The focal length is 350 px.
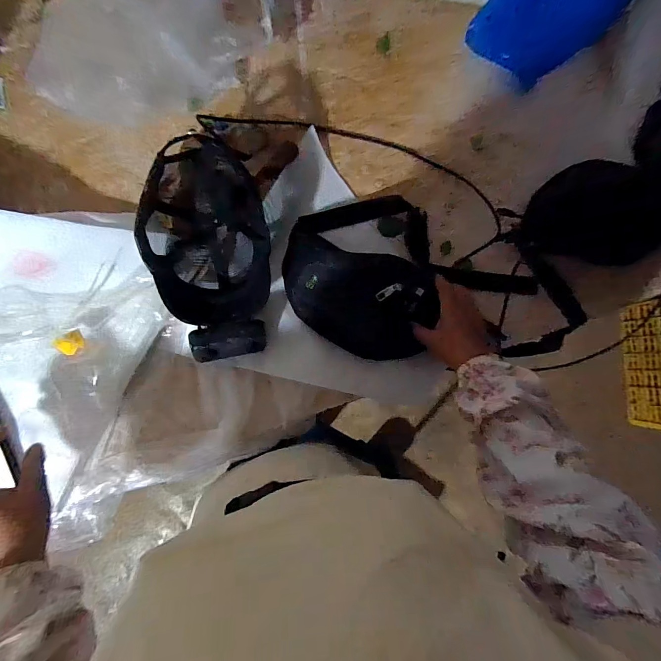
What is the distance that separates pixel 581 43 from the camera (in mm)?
667

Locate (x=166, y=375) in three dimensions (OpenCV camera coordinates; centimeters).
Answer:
(-23.7, 6.6, 50.8)

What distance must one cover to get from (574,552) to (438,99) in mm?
687

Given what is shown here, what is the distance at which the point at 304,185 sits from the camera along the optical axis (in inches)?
22.03

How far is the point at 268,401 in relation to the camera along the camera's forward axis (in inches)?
20.64

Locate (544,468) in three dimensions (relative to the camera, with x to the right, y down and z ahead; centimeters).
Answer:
(21.7, 13.9, 35.5)

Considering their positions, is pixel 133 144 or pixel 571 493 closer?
pixel 571 493

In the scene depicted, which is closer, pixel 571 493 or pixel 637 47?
pixel 571 493

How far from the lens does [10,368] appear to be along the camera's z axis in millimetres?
457

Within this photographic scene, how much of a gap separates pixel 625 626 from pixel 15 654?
0.469 meters

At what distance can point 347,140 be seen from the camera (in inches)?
23.55

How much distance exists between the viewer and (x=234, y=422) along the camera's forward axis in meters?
0.503

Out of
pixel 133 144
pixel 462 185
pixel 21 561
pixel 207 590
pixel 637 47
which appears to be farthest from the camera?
pixel 637 47

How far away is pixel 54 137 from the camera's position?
1.770 feet

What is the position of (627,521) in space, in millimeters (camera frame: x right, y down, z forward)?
(267, 171, 315)

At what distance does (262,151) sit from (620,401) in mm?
1942

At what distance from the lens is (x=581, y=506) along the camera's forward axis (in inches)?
12.64

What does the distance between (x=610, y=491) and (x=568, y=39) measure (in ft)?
2.559

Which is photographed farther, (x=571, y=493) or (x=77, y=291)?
(x=77, y=291)

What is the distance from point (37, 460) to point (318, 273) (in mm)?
407

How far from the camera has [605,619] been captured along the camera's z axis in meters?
0.235

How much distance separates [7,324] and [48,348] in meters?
0.057

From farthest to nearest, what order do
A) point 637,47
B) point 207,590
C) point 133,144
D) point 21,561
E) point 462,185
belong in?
point 637,47 → point 462,185 → point 133,144 → point 21,561 → point 207,590
